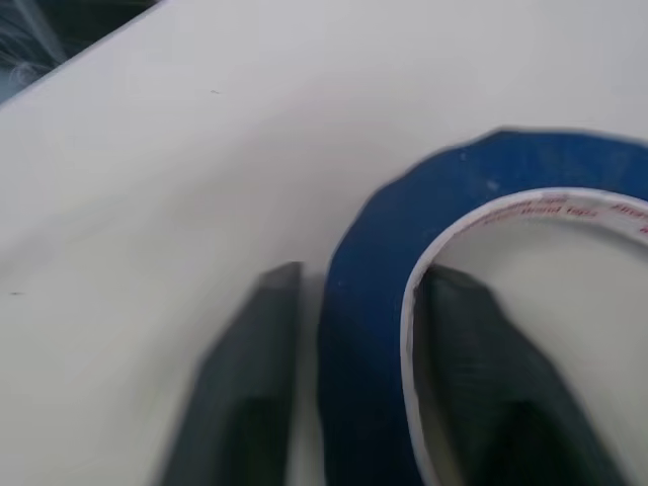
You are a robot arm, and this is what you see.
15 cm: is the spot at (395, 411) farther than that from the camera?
No.
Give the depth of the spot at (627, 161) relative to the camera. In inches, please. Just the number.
3.7
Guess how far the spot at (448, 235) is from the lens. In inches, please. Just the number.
3.5
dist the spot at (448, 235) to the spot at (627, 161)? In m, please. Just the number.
0.049
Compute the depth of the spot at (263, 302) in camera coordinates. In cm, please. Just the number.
7.8
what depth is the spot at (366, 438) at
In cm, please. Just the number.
7.2
